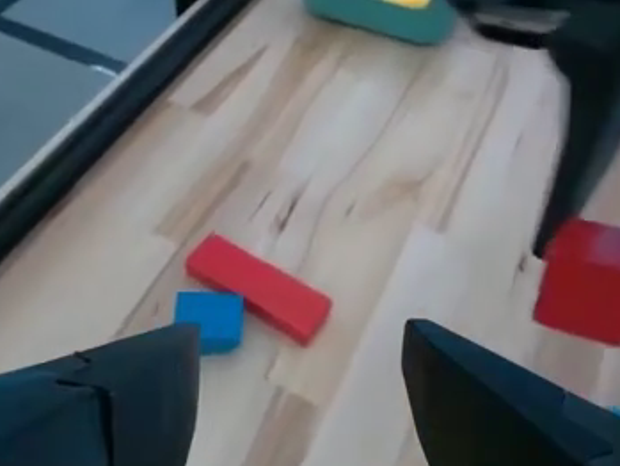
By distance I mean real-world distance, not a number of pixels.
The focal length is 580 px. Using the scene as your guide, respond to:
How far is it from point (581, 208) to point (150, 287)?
24.6cm

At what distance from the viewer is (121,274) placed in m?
0.360

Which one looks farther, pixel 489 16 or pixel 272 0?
pixel 272 0

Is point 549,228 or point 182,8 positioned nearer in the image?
point 549,228

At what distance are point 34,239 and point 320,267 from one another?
0.192m

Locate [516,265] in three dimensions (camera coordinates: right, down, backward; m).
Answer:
(0.133, 0.022, -0.392)

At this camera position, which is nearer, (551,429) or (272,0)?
(551,429)

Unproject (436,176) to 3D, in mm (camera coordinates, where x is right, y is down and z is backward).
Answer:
(91, -41, -435)

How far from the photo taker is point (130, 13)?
199.8 cm

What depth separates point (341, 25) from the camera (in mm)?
541

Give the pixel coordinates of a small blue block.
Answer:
(208, 319)

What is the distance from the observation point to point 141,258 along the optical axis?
1.207ft

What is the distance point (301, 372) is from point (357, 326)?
4.7 cm

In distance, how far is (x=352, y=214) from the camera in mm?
407

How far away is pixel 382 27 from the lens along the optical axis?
52.7 cm

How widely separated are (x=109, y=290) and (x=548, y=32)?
27.3 centimetres

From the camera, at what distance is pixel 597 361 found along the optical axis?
35.5cm

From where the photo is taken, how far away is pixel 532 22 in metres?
0.228
